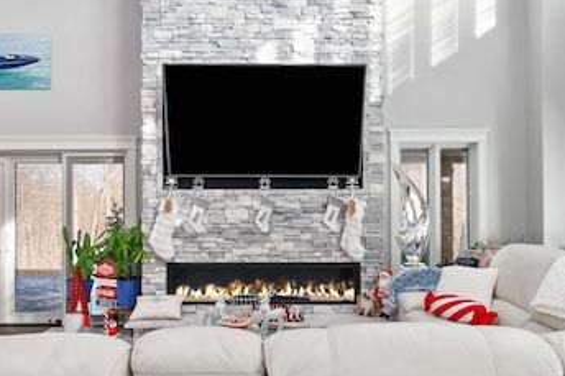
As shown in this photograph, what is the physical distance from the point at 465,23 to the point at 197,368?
581 cm

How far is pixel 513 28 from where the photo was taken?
631 centimetres

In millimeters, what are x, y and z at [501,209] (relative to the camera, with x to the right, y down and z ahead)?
(2403, 248, 6305)

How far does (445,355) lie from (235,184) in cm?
459

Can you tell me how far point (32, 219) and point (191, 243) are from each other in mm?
1854

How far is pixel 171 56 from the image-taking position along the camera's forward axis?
18.8 feet

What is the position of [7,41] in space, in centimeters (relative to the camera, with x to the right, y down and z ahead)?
(-292, -154, 603)

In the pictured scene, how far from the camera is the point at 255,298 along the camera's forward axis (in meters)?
5.26

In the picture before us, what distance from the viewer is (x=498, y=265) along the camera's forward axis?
15.6ft

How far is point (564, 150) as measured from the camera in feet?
19.6

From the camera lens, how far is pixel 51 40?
606 cm

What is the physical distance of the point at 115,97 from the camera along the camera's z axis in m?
6.09

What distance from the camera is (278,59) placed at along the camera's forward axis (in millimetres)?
5755

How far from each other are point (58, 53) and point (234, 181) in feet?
7.69

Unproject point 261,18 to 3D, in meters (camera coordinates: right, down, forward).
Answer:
(-0.21, -1.66, 5.75)

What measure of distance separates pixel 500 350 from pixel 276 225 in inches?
175

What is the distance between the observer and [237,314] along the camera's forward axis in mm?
4292

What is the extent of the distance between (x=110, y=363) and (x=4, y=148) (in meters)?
5.35
